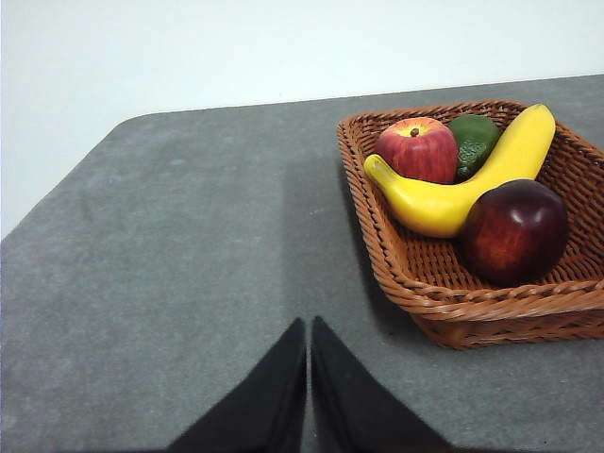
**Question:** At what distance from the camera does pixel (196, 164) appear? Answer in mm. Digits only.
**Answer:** 523

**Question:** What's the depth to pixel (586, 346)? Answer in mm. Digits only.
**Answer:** 255

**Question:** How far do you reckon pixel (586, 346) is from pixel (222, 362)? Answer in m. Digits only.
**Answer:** 0.218

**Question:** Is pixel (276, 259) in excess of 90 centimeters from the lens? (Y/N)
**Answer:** N

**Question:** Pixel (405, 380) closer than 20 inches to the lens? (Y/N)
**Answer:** Y

